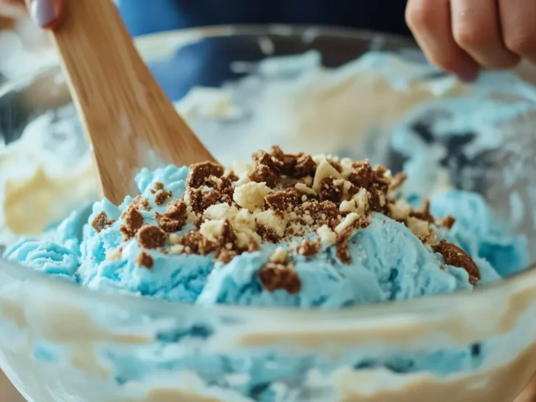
Query: From where this photo was taken, how far away is the chocolate crumb topping at 282,211, in centimeters?
Result: 40.8
Query: nearer the camera? pixel 21,129 or the crushed chocolate cookie at 458,259
Result: crushed chocolate cookie at 458,259
Query: Between the ice cream scoop mound at 262,236 and the crushed chocolate cookie at 458,259, how far is it, in centimeters?
Result: 7.5
Query: What's the camera's distance to the ice cream scoop mound, in centimeters?
Result: 39.7
Query: need distance pixel 367,325 to the chocolate crumb topping at 282,211
(in centimeters)
Result: 8.0
Query: How far is pixel 21,129 from pixel 155,321, in centimeters?
Result: 19.4
Query: What's the depth of pixel 155,321 in this frame, in centimeters?
Result: 34.0
